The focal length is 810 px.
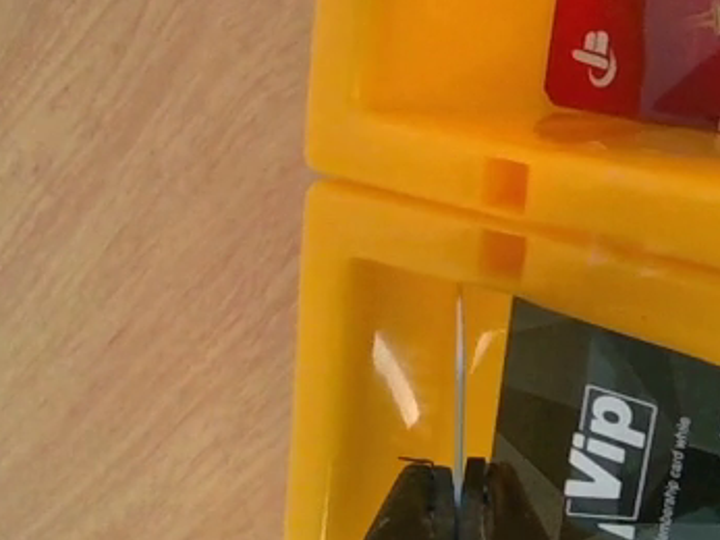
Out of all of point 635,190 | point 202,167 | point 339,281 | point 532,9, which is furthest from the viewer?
point 202,167

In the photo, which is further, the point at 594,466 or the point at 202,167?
the point at 202,167

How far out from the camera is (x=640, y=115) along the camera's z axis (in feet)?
0.49

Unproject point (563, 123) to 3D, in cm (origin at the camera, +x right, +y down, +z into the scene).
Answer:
(3.7, -2.6, 14.2)

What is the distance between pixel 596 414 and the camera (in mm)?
166

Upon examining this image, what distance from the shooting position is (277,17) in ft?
0.74

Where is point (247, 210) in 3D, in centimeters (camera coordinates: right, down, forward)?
(-3.2, -1.8, 24.5)

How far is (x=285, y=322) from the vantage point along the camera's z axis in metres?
0.24

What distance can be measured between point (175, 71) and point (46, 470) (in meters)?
0.17

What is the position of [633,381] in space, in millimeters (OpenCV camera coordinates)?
(55, 22, 160)

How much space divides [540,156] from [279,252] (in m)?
0.14

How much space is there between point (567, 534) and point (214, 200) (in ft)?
0.46

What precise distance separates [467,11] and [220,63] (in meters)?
0.12

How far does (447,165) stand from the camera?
0.364 feet

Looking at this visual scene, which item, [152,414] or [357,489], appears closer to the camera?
[357,489]

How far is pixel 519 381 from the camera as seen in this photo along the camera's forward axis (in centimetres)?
17.6

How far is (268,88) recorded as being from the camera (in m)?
0.23

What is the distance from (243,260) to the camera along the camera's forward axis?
25.0cm

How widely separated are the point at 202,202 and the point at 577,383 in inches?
5.37

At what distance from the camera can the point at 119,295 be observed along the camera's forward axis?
29.0 centimetres

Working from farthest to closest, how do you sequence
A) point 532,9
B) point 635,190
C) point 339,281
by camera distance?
point 532,9 → point 339,281 → point 635,190

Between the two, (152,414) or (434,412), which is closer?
(434,412)

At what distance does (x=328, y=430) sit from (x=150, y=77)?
16.4 centimetres
